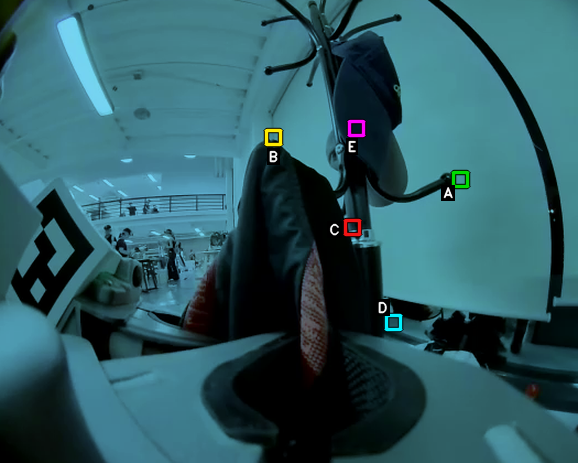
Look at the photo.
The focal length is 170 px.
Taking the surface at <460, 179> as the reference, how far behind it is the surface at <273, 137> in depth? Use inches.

59.3

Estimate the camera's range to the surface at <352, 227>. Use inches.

8.1

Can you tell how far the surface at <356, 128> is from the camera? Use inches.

6.0

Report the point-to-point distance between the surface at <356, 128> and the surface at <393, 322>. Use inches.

45.1

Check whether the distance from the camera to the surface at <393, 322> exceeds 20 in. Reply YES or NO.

YES

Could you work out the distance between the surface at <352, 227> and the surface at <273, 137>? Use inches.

76.8

